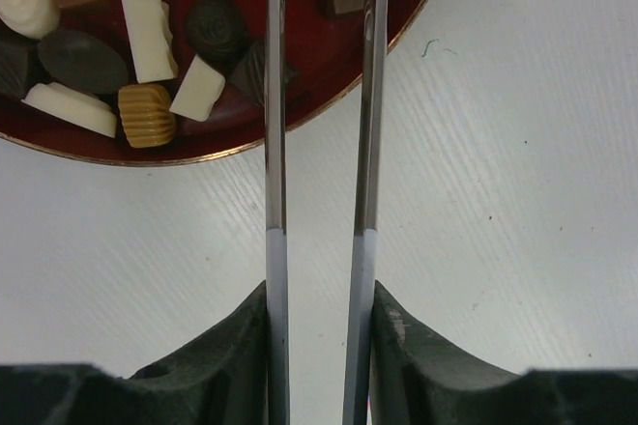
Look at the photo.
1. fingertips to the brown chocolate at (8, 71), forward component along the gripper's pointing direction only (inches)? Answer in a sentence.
Measured along the approach axis, the fingertips are short of the brown chocolate at (8, 71) by 3.7 in.
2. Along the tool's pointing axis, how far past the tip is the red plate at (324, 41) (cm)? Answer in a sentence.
Measured along the approach axis, the fingertips are short of the red plate at (324, 41) by 12.2 cm.
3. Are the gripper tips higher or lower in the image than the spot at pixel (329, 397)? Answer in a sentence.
In the image, the gripper tips appear higher than the spot at pixel (329, 397).
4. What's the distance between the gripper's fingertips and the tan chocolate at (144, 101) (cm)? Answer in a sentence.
Distance from the claw tips to the tan chocolate at (144, 101) is estimated at 11.7 cm.
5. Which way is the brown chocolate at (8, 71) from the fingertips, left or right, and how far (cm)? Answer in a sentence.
In the left-right direction, the brown chocolate at (8, 71) is displaced from the claw by 14.1 cm left.
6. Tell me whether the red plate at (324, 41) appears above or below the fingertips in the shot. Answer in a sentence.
The red plate at (324, 41) appears above the fingertips in the shot.
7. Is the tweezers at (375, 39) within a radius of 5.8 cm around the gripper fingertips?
no
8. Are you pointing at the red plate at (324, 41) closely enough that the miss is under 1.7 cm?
no
